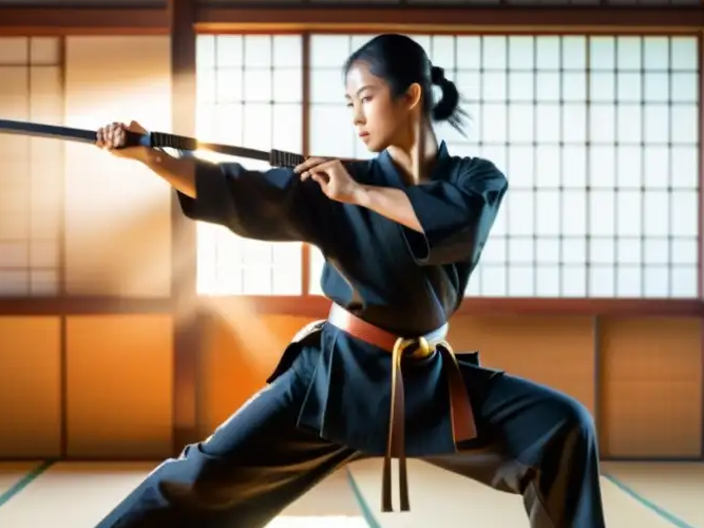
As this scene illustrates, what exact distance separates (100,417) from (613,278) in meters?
2.59

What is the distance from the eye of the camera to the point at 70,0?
17.4ft

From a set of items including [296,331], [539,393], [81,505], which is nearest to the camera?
[539,393]

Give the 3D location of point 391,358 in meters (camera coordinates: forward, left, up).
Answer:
(2.61, -0.09, -0.23)

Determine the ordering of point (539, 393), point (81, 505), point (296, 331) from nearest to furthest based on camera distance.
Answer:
1. point (539, 393)
2. point (81, 505)
3. point (296, 331)

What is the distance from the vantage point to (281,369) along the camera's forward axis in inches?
106

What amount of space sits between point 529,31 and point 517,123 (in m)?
0.44

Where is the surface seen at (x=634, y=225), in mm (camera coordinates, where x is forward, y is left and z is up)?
(5406, -1397, 190)

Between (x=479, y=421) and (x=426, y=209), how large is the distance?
1.79 ft

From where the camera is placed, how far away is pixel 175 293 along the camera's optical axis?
5195mm

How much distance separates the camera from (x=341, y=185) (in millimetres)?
2459

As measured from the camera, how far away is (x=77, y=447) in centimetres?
518

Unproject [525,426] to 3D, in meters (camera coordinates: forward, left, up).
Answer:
(2.60, -0.41, -0.39)

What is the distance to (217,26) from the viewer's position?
5281 millimetres

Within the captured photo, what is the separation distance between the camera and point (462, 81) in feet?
17.7

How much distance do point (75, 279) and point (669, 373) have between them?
2.91m

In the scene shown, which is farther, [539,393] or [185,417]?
[185,417]

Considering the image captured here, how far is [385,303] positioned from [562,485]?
615mm

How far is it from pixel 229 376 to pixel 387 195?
9.72 ft

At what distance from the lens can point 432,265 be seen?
2.56 metres

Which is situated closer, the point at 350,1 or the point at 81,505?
the point at 81,505

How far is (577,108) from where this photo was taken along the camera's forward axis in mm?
5396
